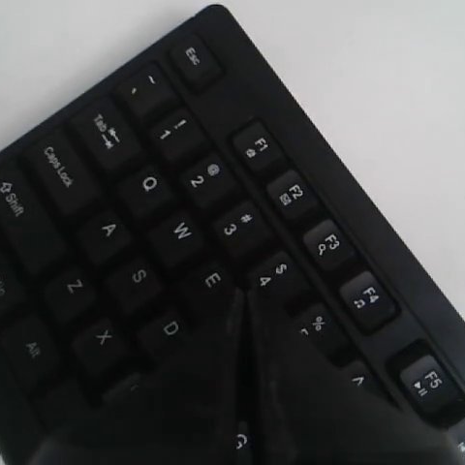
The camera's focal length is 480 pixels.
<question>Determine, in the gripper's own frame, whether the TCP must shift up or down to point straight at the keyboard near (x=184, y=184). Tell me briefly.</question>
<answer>Shift up.</answer>
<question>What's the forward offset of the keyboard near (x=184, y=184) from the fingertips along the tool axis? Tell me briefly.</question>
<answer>That'd be 1.9 inches.</answer>
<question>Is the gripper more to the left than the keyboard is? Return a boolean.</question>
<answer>false</answer>
